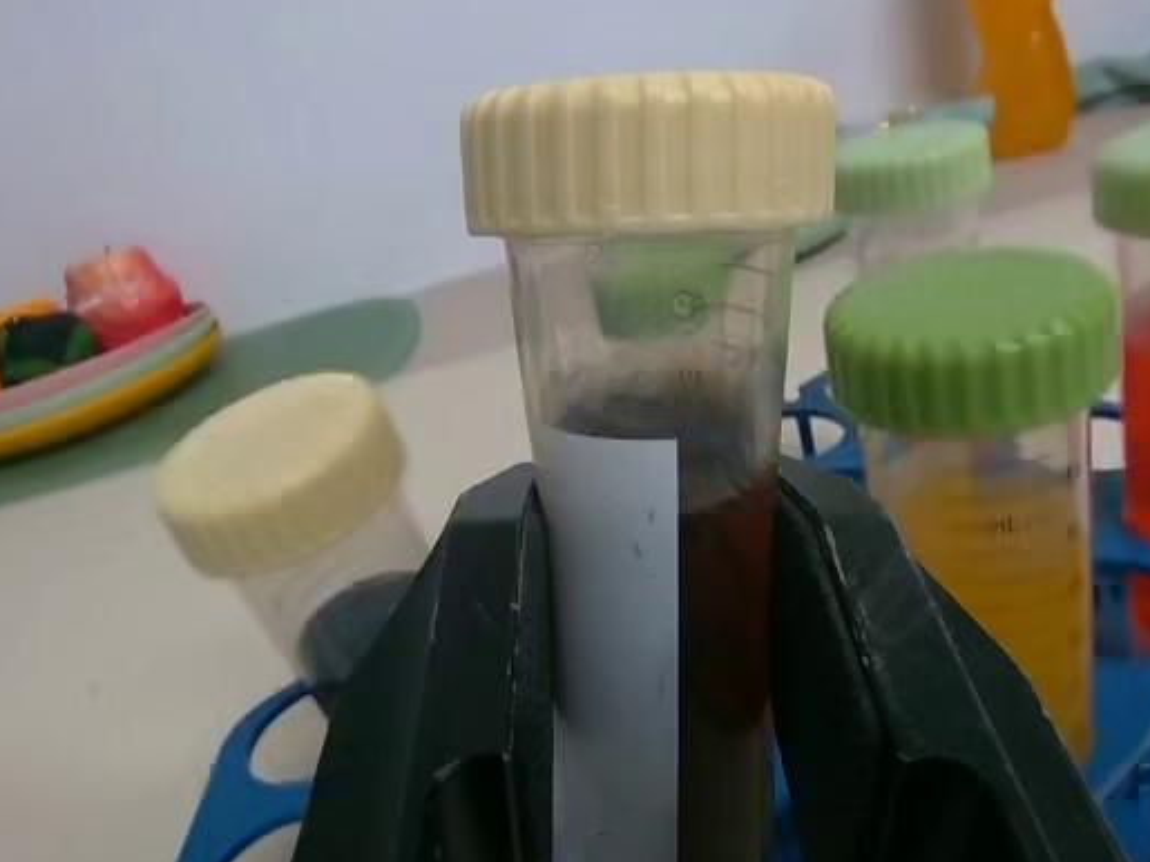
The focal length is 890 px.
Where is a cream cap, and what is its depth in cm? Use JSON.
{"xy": [673, 150], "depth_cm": 6.8}
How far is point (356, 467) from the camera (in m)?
0.131
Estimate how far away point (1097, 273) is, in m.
0.111
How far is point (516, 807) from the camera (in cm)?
6.1
